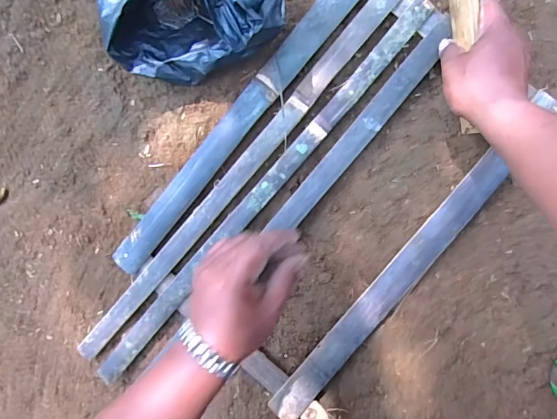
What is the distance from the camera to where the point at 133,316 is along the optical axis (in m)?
0.541

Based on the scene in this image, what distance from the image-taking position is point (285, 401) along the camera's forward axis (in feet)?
1.668

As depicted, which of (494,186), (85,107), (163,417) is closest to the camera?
(163,417)

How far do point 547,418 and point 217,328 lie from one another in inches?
16.18

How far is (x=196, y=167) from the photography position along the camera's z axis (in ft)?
1.661

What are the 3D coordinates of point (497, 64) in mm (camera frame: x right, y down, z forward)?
(200, -133, 366)

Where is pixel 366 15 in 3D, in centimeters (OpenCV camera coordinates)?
(10.0, -21.7, 46.0)

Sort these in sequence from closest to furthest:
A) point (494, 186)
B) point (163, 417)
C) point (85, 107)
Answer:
point (163, 417) → point (494, 186) → point (85, 107)

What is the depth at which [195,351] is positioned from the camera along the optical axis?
36.9cm

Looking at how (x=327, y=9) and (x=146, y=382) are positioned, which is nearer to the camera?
(x=146, y=382)

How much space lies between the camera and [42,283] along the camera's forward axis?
1.896 ft

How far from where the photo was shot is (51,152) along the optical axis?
0.563m

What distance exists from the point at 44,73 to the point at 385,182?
448 millimetres

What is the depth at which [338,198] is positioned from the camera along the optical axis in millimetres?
502

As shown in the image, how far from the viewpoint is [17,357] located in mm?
584

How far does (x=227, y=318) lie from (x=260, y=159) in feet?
0.672

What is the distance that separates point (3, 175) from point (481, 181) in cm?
59.0

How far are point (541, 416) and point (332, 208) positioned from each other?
0.346 metres

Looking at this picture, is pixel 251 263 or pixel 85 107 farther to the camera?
pixel 85 107

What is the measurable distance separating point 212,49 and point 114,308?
1.098 ft

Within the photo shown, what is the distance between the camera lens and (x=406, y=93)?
0.460m

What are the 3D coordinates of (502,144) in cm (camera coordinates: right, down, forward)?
(19.3, -5.7, 34.7)

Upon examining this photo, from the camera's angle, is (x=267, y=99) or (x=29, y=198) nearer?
(x=267, y=99)
